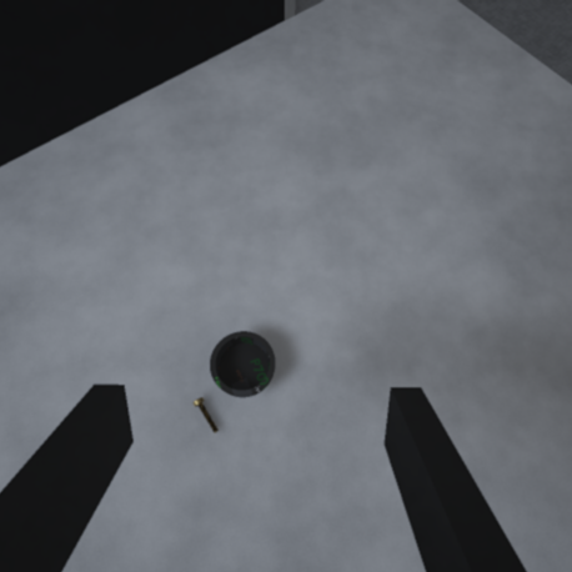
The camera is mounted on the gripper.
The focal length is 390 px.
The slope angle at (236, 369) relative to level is 0°.
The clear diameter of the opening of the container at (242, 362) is 4 cm.
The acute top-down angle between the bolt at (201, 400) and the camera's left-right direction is 55°.
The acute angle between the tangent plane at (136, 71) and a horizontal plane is 90°.
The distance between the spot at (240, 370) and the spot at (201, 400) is 3 cm.
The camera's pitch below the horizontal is 68°.
